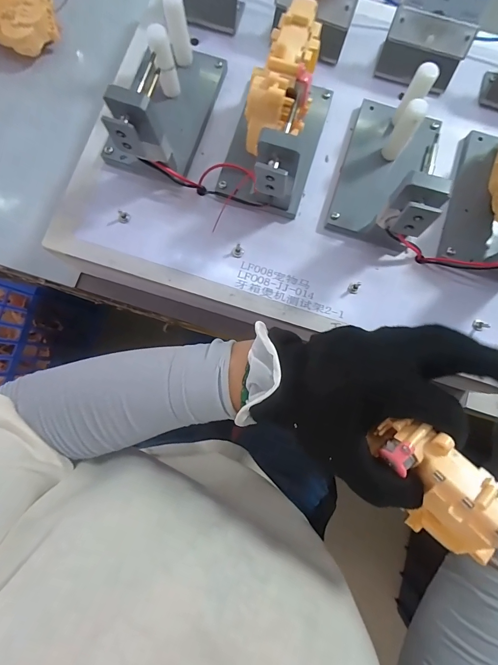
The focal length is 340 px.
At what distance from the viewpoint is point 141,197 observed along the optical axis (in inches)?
10.91

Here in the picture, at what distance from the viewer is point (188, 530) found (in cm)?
22.6

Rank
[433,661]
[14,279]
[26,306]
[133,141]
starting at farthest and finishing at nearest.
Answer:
[26,306] → [14,279] → [433,661] → [133,141]

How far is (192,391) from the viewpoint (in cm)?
22.1

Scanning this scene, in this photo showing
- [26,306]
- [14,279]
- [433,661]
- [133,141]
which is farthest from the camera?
[26,306]

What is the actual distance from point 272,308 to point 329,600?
0.200 m

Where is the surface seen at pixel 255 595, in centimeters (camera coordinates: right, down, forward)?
(0.5, 15.6, 21.1)

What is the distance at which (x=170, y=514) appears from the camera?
0.229 metres

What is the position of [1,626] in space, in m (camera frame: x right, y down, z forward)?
(-0.096, 0.113, 0.141)

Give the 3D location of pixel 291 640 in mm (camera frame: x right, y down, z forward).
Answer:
(24, 168, 194)

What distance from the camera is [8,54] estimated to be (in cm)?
37.1

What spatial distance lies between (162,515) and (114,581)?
53 millimetres

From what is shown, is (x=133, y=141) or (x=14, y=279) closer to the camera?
(x=133, y=141)

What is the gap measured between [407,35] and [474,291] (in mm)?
213

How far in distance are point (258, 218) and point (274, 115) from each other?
0.078 metres

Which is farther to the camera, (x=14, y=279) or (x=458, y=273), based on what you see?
(x=14, y=279)

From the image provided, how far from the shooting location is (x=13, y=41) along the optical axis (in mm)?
342

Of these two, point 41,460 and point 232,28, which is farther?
point 232,28

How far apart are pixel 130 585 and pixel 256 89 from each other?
28.4cm

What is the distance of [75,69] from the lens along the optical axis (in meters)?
0.401

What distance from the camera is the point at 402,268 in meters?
0.266

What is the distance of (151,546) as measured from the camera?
0.655 ft

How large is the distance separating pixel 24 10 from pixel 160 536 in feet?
1.650
